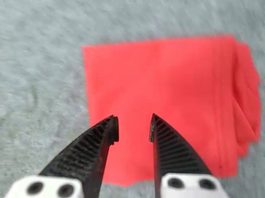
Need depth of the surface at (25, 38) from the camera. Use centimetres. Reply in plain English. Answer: Estimated at 21.5 cm.
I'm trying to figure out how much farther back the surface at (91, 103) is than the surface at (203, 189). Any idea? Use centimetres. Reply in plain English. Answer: Approximately 13.3 cm.
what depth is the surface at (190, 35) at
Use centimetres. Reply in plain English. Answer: The camera is 21.4 cm from the surface at (190, 35).
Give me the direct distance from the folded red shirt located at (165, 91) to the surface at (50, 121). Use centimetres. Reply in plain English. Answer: ~13.4 cm
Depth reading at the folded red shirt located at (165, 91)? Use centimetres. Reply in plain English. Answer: 20.0 cm or so.
